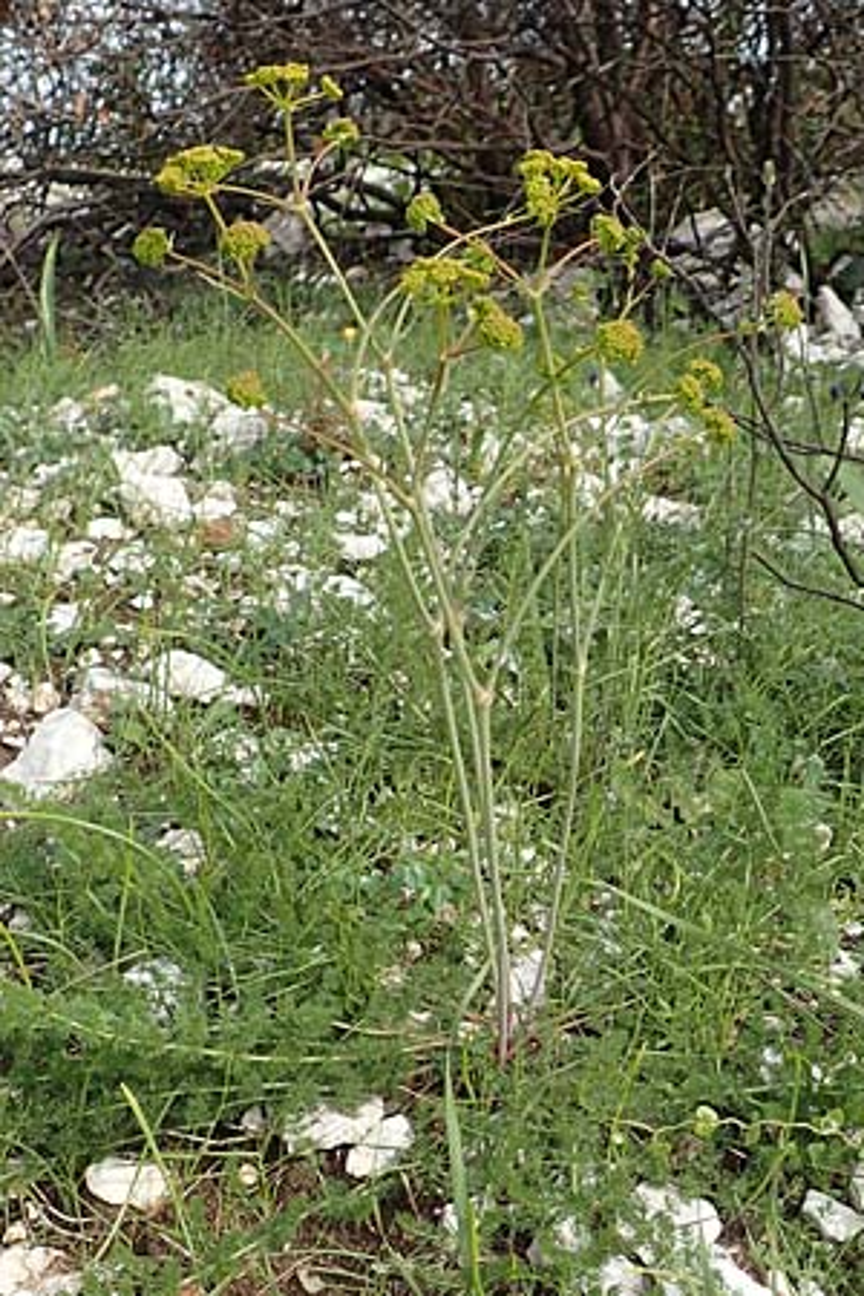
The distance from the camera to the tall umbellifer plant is 5.3 feet.
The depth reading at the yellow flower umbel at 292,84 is 4.9 feet.
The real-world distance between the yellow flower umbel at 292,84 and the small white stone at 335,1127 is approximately 2.1 feet.
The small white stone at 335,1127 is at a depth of 5.3 feet.
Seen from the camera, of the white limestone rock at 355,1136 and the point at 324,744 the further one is the point at 324,744.
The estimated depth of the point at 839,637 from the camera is 6.9 feet.
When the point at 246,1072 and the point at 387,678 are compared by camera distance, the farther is the point at 387,678.
